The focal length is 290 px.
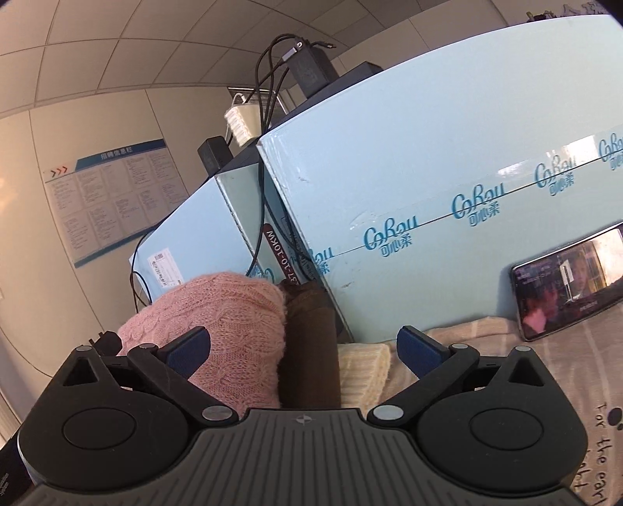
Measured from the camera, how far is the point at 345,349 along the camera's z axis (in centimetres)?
24.9

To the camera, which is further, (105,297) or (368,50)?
(368,50)

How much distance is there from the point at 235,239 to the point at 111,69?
246.8 centimetres

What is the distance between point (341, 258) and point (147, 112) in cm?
275.5

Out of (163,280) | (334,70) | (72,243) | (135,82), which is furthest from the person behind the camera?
(135,82)

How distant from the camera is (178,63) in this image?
6.851 ft

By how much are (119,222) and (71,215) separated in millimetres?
396

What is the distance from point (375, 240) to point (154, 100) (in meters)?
2.91

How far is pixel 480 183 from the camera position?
8.22 inches

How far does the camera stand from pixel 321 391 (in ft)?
0.65

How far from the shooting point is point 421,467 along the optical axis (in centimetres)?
3.9

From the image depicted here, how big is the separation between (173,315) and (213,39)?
2793 mm

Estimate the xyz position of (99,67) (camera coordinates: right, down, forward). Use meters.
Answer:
(-1.585, -1.509, 1.487)

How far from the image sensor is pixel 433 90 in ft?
0.65

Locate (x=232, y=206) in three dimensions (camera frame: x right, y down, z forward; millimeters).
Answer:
(-82, -63, 337)

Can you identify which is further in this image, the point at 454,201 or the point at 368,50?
the point at 368,50

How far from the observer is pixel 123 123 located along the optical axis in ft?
6.49

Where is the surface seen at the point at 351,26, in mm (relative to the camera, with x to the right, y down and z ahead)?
(604, -2794, 2627)

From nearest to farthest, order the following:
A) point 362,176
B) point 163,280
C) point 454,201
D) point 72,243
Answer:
point 454,201, point 362,176, point 163,280, point 72,243

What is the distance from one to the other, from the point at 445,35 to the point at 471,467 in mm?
4184

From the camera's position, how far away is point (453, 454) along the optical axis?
0.04 meters

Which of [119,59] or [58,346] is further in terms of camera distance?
[119,59]

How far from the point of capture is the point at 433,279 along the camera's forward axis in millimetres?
254
